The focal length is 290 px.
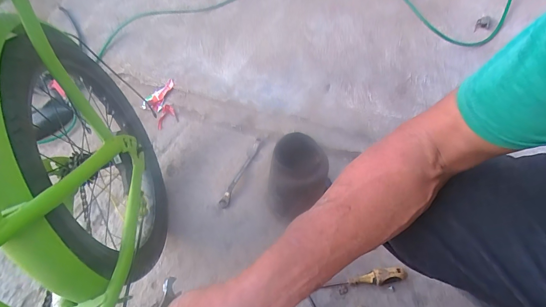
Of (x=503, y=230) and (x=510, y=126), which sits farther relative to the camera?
(x=503, y=230)

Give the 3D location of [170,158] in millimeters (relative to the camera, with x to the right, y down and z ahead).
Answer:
(-287, 13, 833)

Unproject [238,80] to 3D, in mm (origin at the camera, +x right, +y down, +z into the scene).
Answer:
(-110, -233, 955)

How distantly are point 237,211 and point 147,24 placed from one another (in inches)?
29.27

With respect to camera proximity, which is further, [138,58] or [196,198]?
[138,58]

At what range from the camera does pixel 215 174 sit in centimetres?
79.6

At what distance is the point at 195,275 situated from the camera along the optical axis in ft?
2.124

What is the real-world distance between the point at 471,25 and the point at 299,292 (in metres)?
0.964

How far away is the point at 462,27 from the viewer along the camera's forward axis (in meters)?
0.876

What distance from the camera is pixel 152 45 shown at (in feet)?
3.376

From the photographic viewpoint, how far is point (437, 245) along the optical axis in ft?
1.212

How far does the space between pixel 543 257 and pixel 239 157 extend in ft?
2.105

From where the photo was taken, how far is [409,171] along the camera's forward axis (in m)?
0.298

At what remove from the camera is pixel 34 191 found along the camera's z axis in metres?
0.333

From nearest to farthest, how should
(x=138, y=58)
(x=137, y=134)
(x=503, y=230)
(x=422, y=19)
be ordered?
(x=503, y=230) → (x=137, y=134) → (x=422, y=19) → (x=138, y=58)

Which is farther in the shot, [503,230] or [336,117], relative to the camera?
[336,117]

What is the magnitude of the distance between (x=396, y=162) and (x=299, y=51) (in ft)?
2.323

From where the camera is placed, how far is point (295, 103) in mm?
892

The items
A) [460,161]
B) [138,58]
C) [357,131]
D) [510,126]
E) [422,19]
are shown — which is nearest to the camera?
[510,126]

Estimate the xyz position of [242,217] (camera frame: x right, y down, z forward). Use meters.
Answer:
(-0.073, 0.155, 0.715)

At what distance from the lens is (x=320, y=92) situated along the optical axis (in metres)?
0.888

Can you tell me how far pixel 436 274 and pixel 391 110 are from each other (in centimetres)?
52.4

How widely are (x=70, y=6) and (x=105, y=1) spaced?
0.142 m
